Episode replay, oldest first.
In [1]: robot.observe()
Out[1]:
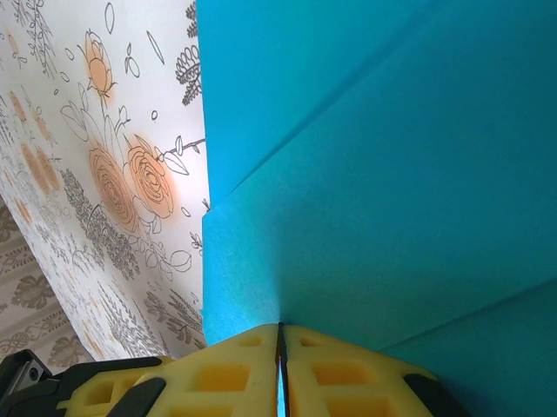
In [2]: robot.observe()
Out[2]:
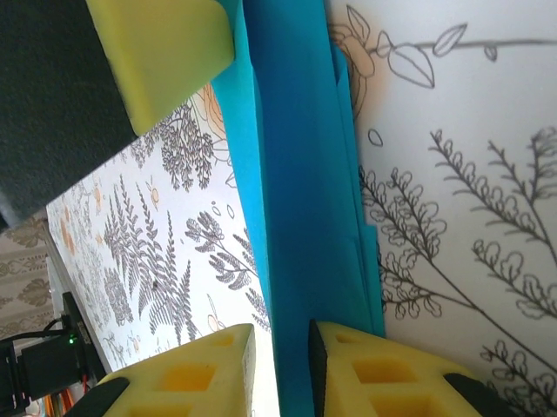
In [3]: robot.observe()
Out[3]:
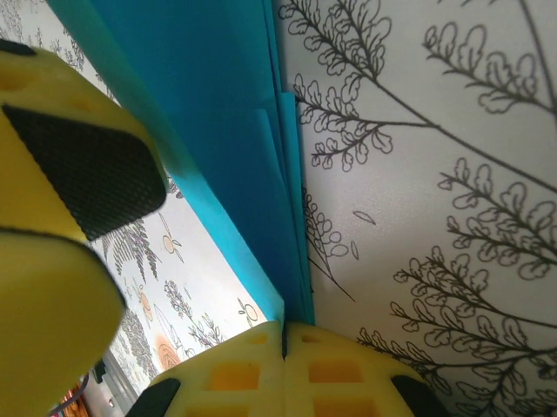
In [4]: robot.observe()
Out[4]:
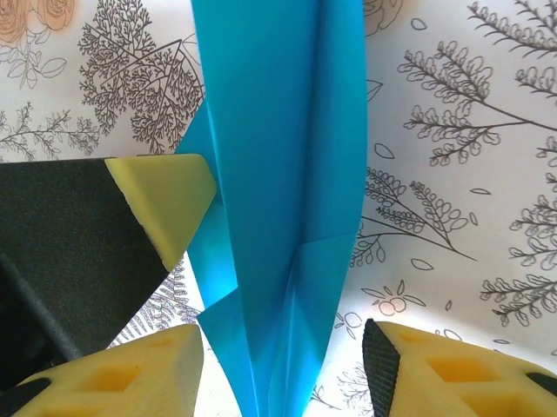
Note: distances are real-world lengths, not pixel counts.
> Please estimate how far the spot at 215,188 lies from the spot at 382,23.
3.0 inches
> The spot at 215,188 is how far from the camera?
4.8 inches
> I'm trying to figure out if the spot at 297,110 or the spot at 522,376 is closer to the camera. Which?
the spot at 522,376
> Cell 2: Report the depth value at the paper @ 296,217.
3.5 inches
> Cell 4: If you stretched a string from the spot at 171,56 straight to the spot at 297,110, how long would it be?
2.8 inches
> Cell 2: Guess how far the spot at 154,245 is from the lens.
7.6 inches
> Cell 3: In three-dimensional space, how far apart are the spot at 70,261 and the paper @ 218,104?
1.8 inches
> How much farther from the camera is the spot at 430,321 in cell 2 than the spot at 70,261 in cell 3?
1.4 inches
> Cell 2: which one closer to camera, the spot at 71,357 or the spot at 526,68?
the spot at 526,68
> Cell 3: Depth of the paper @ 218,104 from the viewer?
2.8 inches
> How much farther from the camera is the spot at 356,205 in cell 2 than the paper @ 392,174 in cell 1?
1.0 inches
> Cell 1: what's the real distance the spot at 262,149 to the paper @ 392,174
1.1 inches
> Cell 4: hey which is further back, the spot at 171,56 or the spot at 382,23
the spot at 171,56
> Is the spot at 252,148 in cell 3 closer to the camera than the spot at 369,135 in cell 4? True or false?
true
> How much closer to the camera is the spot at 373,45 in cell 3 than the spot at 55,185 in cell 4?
1.0 inches
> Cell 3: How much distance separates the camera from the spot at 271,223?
3.1 inches
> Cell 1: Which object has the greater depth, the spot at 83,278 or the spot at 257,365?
the spot at 83,278
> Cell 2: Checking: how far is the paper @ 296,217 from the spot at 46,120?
2.3 inches
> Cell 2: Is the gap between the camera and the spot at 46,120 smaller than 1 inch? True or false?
false
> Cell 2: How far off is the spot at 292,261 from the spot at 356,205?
0.9 inches
